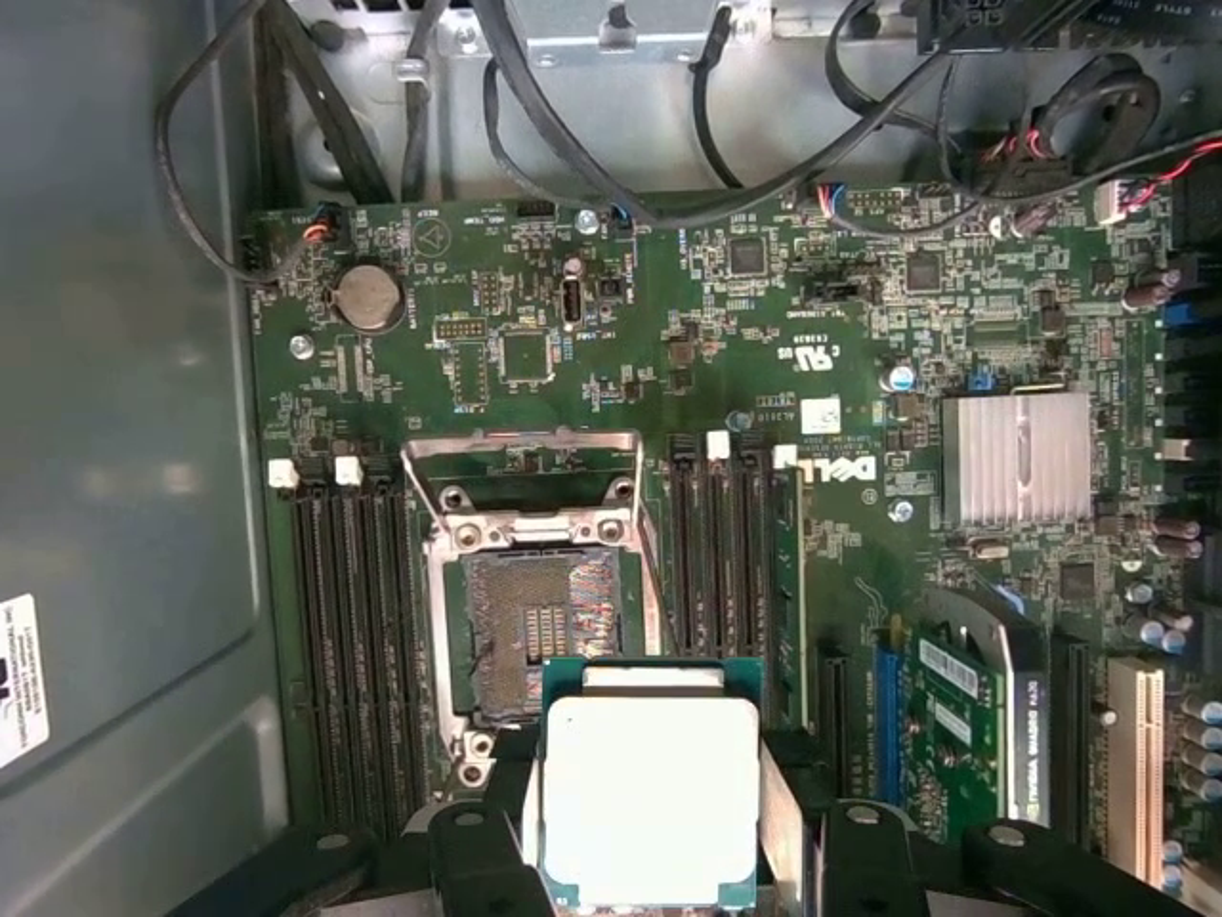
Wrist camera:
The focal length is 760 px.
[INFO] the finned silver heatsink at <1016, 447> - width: 5 cm
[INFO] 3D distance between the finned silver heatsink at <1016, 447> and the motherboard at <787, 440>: 7 cm
